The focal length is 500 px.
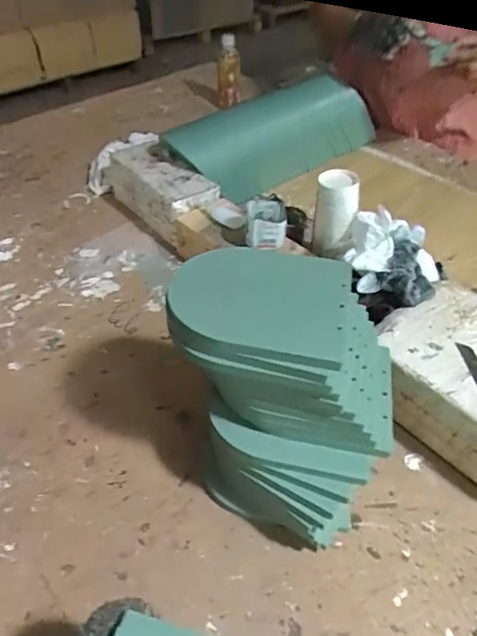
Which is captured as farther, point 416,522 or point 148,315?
point 148,315

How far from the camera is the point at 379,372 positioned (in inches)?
21.69

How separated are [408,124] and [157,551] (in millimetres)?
1045

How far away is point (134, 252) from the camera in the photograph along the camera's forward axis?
0.92m

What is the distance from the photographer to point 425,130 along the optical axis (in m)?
1.17

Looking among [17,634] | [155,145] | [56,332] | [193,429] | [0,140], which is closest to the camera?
[17,634]

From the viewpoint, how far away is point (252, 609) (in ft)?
1.63

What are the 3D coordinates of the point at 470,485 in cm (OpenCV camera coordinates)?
(28.0, 20.2, 61.0)

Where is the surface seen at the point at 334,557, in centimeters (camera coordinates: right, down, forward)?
(10.3, 25.6, 53.9)

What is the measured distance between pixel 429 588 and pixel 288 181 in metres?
0.80

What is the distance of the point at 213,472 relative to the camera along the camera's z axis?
0.59 metres

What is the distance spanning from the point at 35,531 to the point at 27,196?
752mm

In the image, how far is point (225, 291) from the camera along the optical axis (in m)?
0.56

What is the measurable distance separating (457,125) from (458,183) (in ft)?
0.71

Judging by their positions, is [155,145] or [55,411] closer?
[55,411]

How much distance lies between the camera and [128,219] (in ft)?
3.26

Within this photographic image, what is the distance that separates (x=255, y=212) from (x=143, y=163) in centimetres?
28.2

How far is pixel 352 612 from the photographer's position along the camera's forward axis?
0.50 m

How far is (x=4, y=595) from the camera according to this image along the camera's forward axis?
49.2 centimetres

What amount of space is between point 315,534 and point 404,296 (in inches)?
12.75

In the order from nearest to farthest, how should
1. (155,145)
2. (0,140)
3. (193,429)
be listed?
(193,429), (155,145), (0,140)

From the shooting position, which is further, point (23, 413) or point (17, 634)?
point (23, 413)

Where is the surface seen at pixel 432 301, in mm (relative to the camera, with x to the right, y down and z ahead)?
(264, -23, 687)
